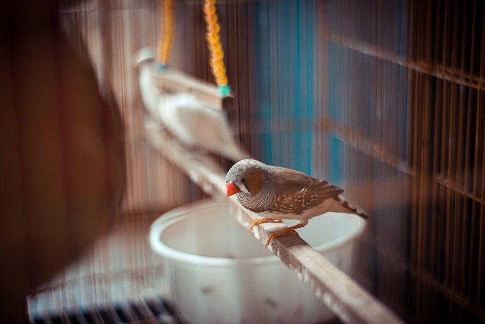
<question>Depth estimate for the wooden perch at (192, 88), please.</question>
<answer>About 68.1 centimeters</answer>
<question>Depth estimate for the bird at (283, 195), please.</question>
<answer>About 50.5 centimeters</answer>
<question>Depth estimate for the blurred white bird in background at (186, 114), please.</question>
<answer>About 78.9 centimeters</answer>
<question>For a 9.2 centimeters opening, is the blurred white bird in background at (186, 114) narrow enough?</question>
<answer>Yep</answer>
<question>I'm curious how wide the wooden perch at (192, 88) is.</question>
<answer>About 1.4 centimeters</answer>
